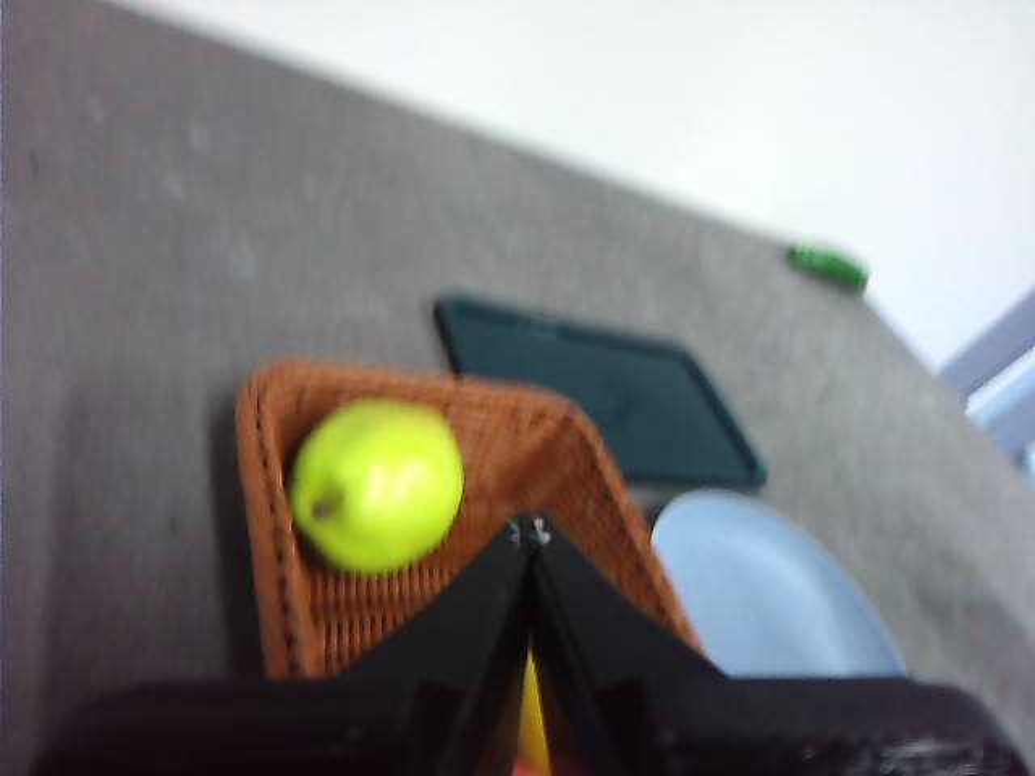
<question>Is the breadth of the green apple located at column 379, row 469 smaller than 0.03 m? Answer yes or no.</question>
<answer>no</answer>
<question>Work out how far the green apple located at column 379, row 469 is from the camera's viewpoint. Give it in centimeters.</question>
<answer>The camera is 29 cm from the green apple located at column 379, row 469.</answer>
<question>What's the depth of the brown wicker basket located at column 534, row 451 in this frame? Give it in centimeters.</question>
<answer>Estimated at 42 cm.</answer>
